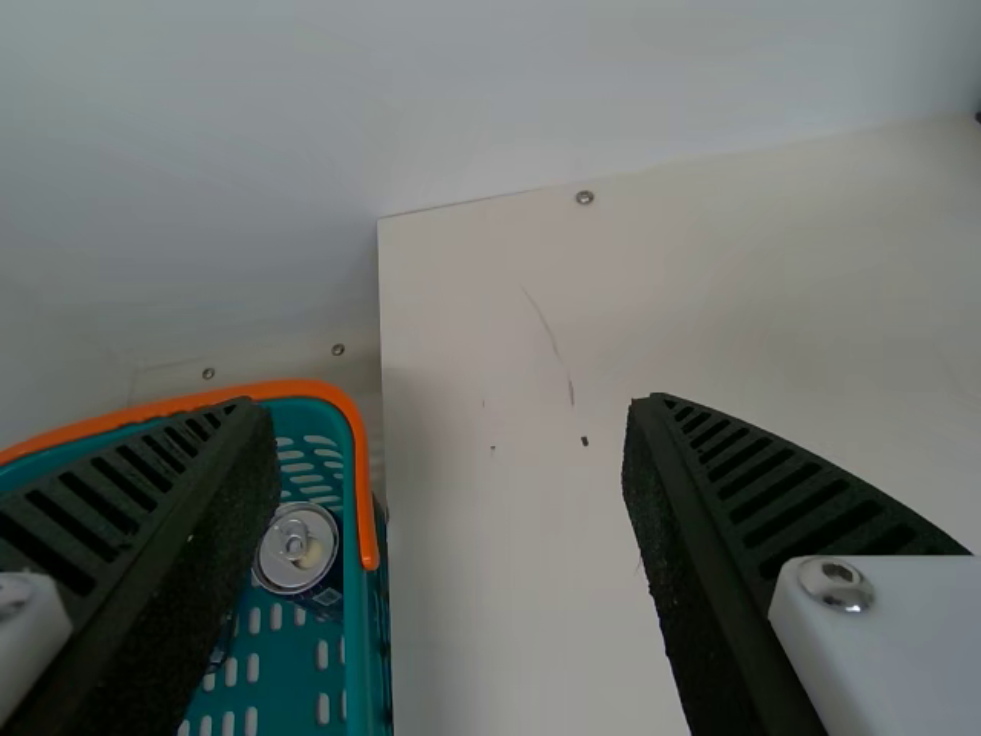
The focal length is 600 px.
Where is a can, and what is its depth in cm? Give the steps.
Pixel: (298, 566)
Edges: (298, 503), (298, 604)
Apparent size = 604 - 503 = 101 px
True size ≈ 5.7 cm
Distance = focal length · true size / apparent size = 600 · 5.7 / 101 = 33.9 cm
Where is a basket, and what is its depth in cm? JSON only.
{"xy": [301, 675], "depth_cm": 45.2}
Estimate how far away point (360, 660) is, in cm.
26.7
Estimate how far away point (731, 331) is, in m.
0.399
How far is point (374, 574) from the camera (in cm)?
31.0
